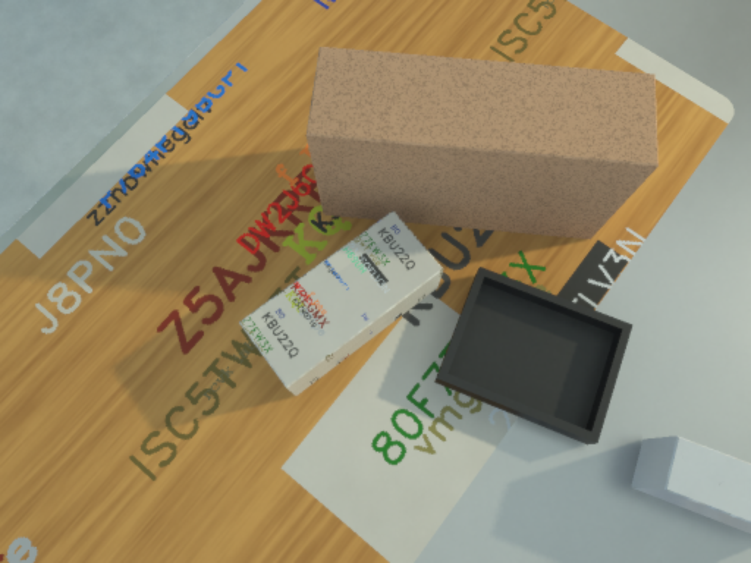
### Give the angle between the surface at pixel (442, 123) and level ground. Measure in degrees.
0°

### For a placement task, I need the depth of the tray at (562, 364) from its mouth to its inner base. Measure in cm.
1.2 cm

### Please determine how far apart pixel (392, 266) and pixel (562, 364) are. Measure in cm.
10.8 cm

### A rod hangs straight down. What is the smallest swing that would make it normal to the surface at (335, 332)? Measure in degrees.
0°

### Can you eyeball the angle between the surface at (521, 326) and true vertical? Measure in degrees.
90°

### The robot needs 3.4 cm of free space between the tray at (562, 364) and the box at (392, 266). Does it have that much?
no

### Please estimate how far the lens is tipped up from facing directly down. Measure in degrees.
17°

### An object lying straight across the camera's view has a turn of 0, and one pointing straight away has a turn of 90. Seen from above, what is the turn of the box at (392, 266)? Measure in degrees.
38°

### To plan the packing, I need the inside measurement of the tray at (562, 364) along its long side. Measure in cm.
7.7 cm

